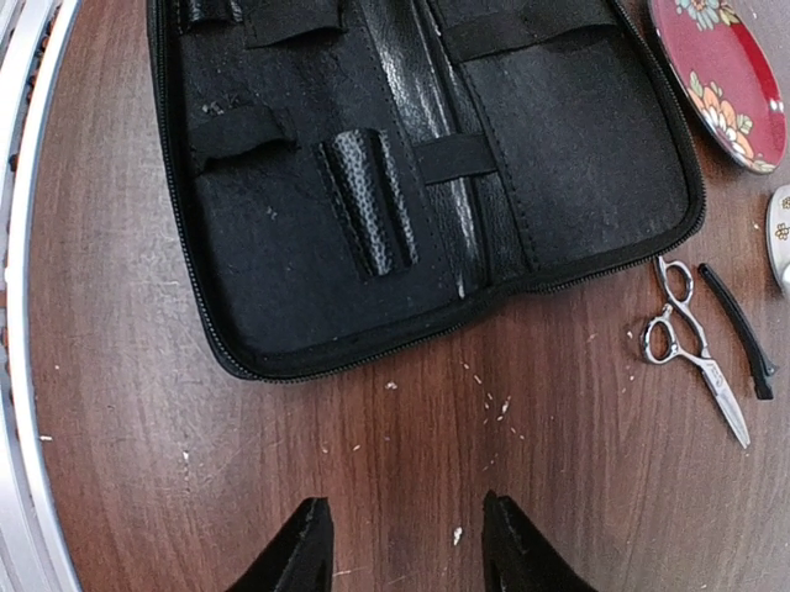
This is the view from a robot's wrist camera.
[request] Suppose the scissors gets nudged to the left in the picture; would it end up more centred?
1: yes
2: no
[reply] 1
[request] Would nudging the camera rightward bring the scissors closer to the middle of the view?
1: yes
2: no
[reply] 1
